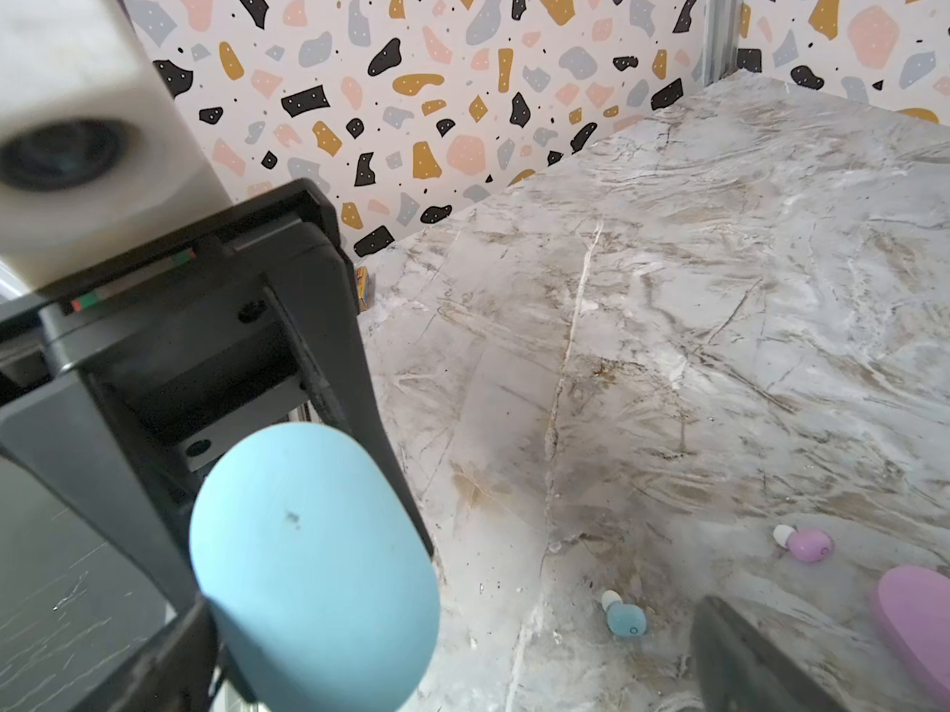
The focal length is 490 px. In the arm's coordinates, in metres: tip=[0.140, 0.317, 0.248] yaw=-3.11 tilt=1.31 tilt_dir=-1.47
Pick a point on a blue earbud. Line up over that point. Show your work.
Blue earbud: at (625, 617)
Spot straight below the gripper: below the picture
Error right in the picture ≈ 0.047 m
Error up in the picture ≈ 0.077 m
Picture right, in the arm's axes = (cos(yaw), sin(yaw)) = (cos(-3.11), sin(-3.11)) = (-1.000, -0.032)
Picture up, in the arm's axes = (-sin(yaw), cos(yaw)) = (0.032, -1.000)
Move = error right * picture right + error up * picture up = 0.047 * (-1.000, -0.032) + 0.077 * (0.032, -1.000) = (-0.045, -0.079) m
New position = tip + move = (0.140, 0.317) + (-0.045, -0.079) = (0.095, 0.238) m
Length of the move = sqrt((-0.045)^2 + (-0.079)^2) = 0.091 m
Lined up before the move (within 0.02 m)? 0.091 >= 0.02, so no
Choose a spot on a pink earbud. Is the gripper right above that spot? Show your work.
Pink earbud: at (808, 543)
Spot straight below the gripper: below the picture
Error right in the picture ≈ 0.156 m
Error up in the picture ≈ 0.100 m
Picture right, in the arm's axes = (cos(yaw), sin(yaw)) = (cos(-3.11), sin(-3.11)) = (-1.000, -0.032)
Picture up, in the arm's axes = (-sin(yaw), cos(yaw)) = (0.032, -1.000)
Move = error right * picture right + error up * picture up = 0.156 * (-1.000, -0.032) + 0.100 * (0.032, -1.000) = (-0.153, -0.105) m
New position = tip + move = (0.140, 0.317) + (-0.153, -0.105) = (-0.013, 0.212) m
Length of the move = sqrt((-0.153)^2 + (-0.105)^2) = 0.186 m
Lined up (within 0.02 m)? 0.186 >= 0.02, so no
